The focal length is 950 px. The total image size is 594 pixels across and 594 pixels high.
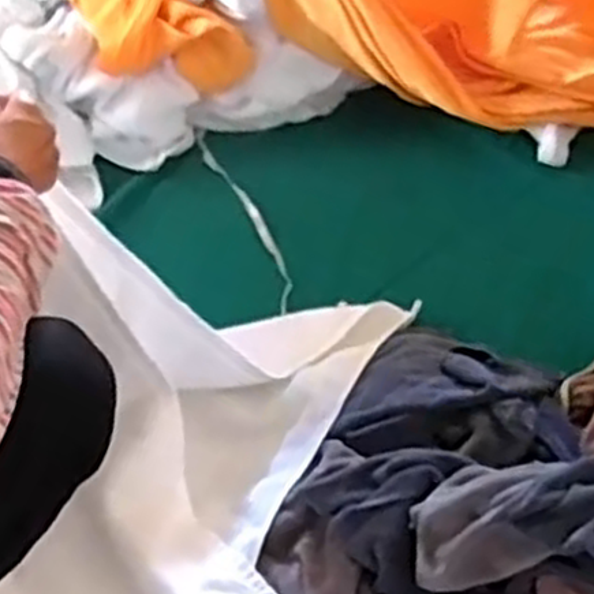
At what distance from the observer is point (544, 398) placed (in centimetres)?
92.3

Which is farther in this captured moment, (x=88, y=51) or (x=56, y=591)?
(x=88, y=51)

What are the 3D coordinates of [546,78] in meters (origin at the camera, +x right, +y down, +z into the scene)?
(0.318, -0.277, 1.255)

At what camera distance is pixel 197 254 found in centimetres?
120.1

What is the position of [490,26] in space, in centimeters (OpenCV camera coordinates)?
(25.9, -36.3, 132.3)

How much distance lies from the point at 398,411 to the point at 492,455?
9.8cm

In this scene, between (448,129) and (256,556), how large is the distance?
732 mm

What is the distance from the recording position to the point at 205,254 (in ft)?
3.938

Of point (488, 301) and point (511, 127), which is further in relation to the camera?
point (511, 127)

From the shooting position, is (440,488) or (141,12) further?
(141,12)

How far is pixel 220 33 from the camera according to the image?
1264 millimetres

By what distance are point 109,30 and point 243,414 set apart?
59.0 cm

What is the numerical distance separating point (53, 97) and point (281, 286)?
1.442 feet

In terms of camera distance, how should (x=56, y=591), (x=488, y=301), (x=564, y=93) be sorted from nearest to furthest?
(x=56, y=591), (x=488, y=301), (x=564, y=93)

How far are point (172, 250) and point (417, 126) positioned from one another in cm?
41.0

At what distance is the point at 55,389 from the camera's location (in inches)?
26.44

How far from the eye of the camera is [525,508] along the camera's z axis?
0.736m

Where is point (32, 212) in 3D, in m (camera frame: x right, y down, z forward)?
(-0.193, -0.061, 0.686)

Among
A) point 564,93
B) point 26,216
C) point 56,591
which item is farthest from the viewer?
point 564,93

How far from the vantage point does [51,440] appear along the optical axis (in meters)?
0.668

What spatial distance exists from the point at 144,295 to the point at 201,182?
439 mm

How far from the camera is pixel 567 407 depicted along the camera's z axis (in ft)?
3.059

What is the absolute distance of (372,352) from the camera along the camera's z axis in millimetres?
1006
